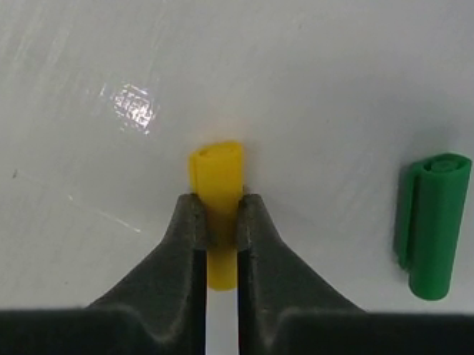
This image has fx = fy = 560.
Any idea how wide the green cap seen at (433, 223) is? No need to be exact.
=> 16 mm.
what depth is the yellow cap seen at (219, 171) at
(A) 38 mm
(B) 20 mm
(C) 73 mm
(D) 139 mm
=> (D) 139 mm
